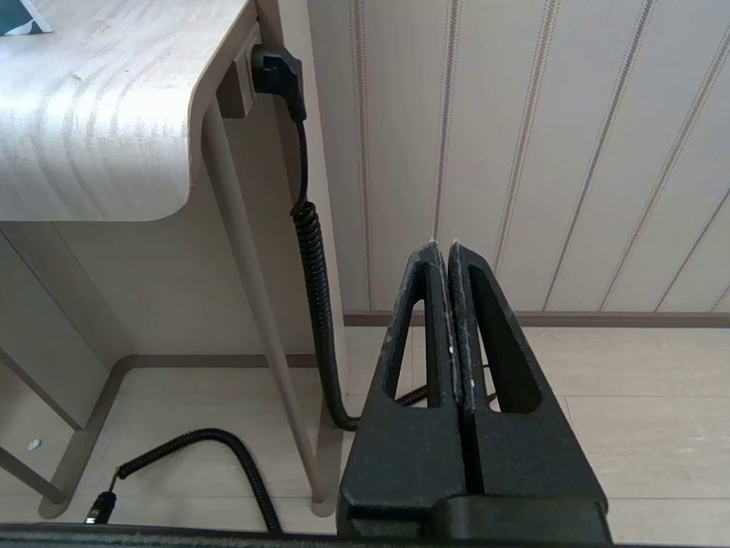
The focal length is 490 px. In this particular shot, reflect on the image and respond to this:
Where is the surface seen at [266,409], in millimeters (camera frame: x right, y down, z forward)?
(-198, 278, 1018)

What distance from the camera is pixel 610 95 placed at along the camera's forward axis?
26.50 inches

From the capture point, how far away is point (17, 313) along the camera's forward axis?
2.735 feet

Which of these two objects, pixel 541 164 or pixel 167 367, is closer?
pixel 541 164

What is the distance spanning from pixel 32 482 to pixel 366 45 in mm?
881

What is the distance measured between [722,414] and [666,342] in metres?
0.17

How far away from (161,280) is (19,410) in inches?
18.47

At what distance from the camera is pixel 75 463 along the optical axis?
96.2 cm

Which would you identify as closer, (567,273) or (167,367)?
(567,273)

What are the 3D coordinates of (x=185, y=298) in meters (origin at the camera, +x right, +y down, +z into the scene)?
(-0.336, 0.047, 0.957)

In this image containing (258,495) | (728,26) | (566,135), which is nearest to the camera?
(728,26)

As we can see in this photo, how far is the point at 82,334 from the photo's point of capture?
1.00 metres

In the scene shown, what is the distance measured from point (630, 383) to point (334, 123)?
773 millimetres

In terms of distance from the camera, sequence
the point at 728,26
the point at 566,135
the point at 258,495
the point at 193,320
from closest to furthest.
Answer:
1. the point at 728,26
2. the point at 566,135
3. the point at 258,495
4. the point at 193,320

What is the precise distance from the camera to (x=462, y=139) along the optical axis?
749 mm

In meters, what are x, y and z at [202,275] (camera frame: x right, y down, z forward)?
(-0.290, 0.002, 0.911)

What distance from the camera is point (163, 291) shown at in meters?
0.94

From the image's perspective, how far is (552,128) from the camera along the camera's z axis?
720mm

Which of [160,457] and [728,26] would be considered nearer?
[728,26]

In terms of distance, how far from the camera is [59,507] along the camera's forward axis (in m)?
0.91

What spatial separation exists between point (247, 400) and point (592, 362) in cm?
72.8

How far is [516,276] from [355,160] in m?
0.42

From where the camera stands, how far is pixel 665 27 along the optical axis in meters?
0.60
